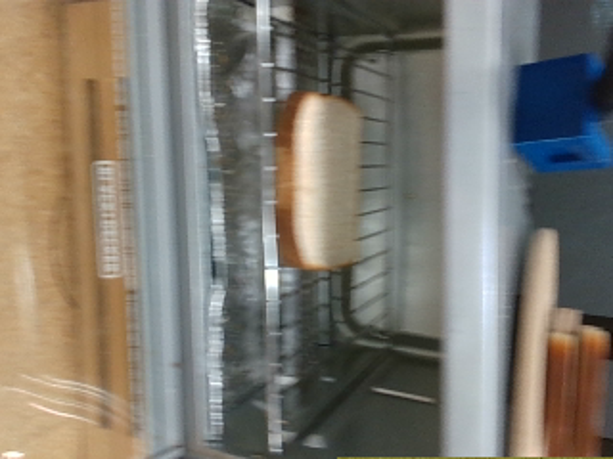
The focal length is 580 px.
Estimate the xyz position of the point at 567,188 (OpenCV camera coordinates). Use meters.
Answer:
(0.249, -0.038, 0.581)

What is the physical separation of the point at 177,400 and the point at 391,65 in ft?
1.065

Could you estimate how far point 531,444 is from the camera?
0.321 m

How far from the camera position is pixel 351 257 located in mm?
384

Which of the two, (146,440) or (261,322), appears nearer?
(146,440)

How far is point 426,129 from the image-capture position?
1.654ft

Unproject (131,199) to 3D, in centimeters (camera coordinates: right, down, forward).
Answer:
(-9.8, -1.5, 31.3)

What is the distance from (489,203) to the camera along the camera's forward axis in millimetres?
290

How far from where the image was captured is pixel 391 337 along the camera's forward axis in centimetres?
53.5

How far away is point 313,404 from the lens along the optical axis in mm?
405

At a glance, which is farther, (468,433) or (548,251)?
(548,251)

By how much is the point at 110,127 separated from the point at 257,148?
0.360 feet

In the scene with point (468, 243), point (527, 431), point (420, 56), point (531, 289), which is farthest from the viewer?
point (420, 56)

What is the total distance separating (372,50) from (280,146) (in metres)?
0.236

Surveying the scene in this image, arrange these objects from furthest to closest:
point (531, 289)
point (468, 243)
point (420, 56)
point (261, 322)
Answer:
point (420, 56), point (261, 322), point (531, 289), point (468, 243)

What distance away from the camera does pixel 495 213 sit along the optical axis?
0.293 meters

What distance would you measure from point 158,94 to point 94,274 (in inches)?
4.71

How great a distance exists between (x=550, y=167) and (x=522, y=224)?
0.056 m

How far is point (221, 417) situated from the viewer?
354mm

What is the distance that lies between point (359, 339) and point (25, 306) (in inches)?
11.54

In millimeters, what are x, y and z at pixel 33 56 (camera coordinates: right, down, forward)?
(-157, -95, 329)

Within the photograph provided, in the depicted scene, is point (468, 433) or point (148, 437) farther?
point (148, 437)

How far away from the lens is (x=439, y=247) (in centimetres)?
51.7
